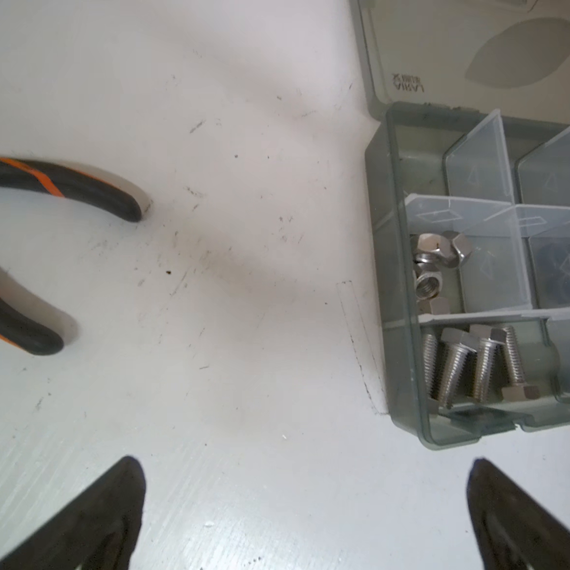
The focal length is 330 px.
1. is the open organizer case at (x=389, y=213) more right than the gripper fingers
yes
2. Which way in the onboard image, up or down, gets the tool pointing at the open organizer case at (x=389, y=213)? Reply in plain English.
For pointing at the open organizer case at (x=389, y=213), the required shift in the wrist image is up.
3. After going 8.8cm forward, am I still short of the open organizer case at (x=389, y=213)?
yes
